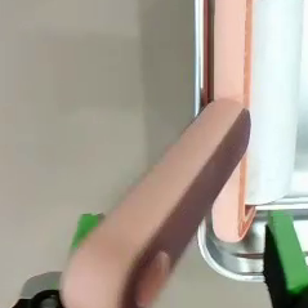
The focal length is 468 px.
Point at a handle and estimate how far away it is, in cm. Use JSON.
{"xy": [155, 234], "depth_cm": 11.8}
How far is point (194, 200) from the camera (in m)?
0.139
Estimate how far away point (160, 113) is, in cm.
25.4
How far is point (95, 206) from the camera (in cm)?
27.4
